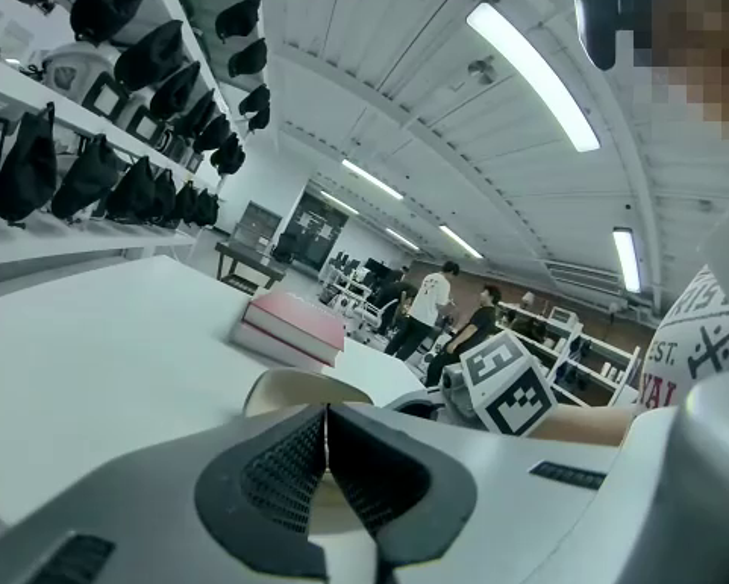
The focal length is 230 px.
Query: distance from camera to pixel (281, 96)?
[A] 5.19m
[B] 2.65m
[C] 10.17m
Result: B
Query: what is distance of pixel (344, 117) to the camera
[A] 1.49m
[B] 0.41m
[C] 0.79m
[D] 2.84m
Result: D
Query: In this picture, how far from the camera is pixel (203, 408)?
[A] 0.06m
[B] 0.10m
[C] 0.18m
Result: C
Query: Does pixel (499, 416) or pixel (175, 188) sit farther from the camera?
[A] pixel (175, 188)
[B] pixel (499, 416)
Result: A
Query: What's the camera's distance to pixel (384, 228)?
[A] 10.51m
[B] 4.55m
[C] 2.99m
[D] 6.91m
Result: B
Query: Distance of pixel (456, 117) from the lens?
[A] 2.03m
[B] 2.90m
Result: A
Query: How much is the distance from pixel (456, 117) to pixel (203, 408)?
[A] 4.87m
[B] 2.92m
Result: B
